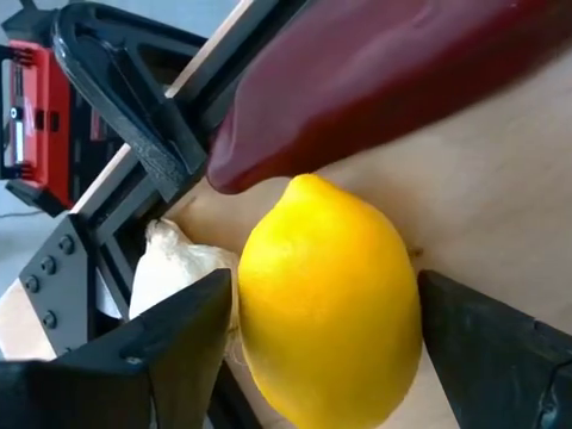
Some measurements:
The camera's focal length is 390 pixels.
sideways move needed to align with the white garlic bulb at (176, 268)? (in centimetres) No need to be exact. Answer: left by 5
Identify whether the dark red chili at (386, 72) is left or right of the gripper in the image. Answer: right
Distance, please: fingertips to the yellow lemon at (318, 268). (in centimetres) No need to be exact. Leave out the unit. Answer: 2
